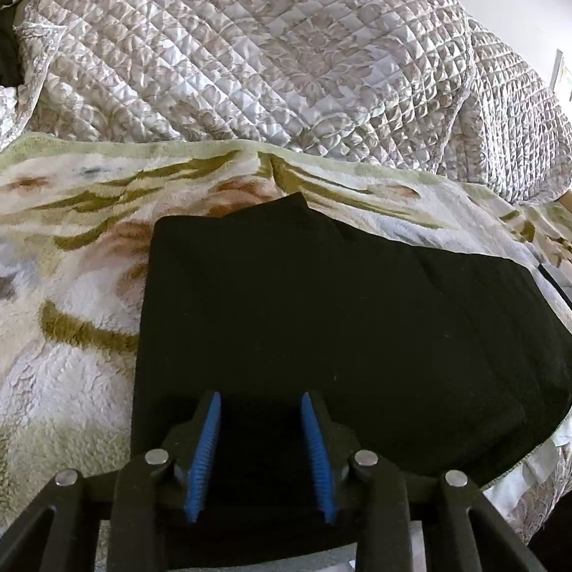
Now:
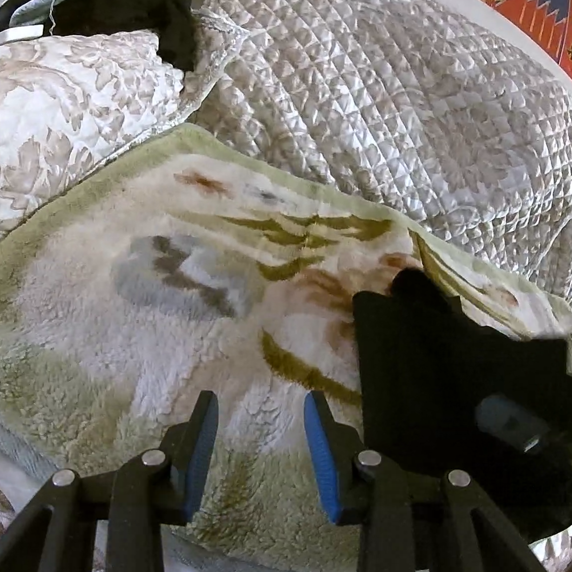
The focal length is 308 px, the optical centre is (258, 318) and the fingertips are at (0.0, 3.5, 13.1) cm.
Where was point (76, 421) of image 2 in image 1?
out of view
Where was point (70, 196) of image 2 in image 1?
out of view
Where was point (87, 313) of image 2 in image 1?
out of view
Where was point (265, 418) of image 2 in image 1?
[23, 387]
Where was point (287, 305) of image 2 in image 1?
[82, 268]
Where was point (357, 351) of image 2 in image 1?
[144, 290]
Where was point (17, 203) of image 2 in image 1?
out of view
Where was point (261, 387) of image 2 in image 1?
[29, 356]
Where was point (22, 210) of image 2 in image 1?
out of view
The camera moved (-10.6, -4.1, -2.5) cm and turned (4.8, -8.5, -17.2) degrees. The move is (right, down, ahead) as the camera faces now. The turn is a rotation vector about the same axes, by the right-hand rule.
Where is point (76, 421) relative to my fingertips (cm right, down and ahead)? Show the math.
In image 1: out of view, so can't triangulate
Estimated depth ~ 12.0 cm
Right of the camera ~ -8.5 cm
Down from the camera ~ 4.8 cm
From the fingertips = (right, down, depth) - fingertips = (-8.5, 4.8, 12.0) - (0.0, 3.5, 13.1) = (-8.5, 1.3, -1.1) cm
If I closed now, would that point be between the fingertips? no
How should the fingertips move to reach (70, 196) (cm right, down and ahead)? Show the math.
In image 1: out of view, so can't triangulate
Estimated depth ~ 22.0 cm
Right of the camera ~ -16.7 cm
Down from the camera ~ -10.8 cm
From the fingertips = (right, down, depth) - fingertips = (-16.7, -10.8, 22.0) - (0.0, 3.5, 13.1) = (-16.7, -14.3, 8.9) cm
If I closed now, would that point be between the fingertips? no
